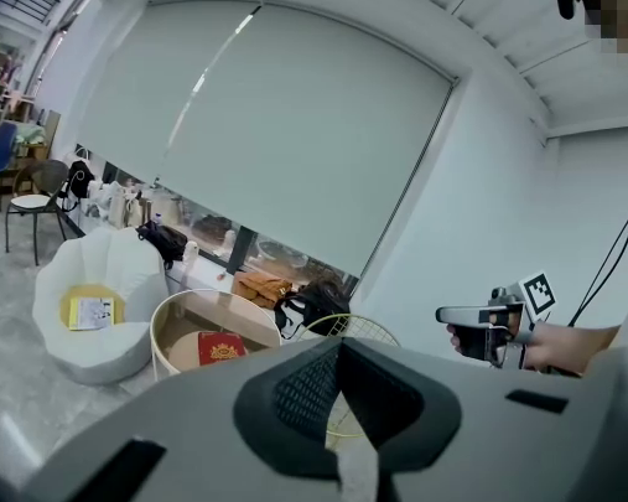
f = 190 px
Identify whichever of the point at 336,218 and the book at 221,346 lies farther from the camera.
The point at 336,218
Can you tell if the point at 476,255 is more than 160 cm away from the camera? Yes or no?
No
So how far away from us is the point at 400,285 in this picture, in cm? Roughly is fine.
102 cm
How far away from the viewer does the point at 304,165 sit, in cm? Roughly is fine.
116 cm
